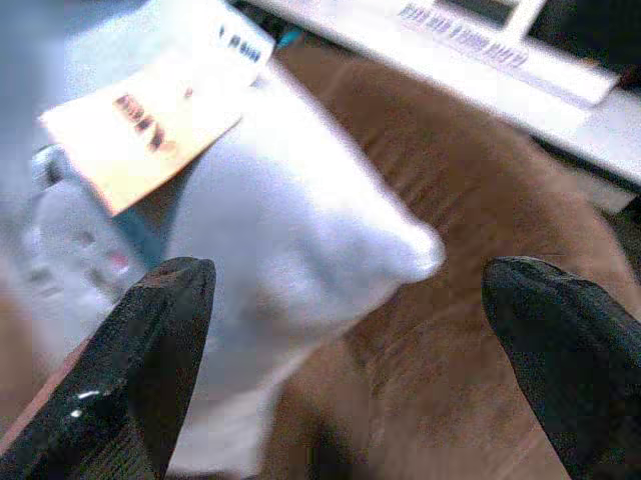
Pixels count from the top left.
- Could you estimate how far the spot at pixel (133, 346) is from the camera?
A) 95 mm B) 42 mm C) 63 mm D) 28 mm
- C
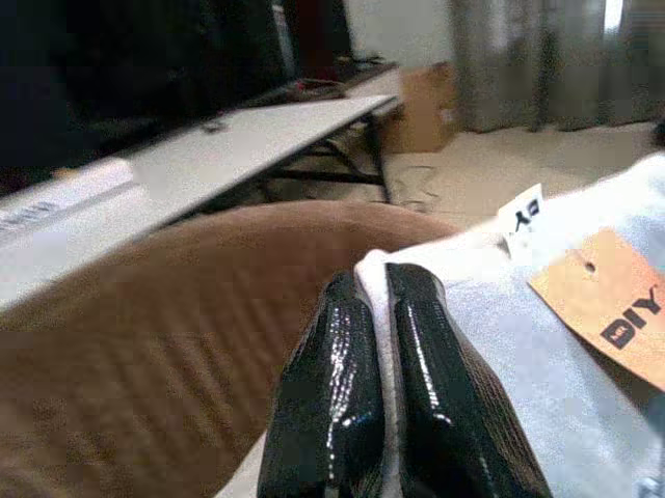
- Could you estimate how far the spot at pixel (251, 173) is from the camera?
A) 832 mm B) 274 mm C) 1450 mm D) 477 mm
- A
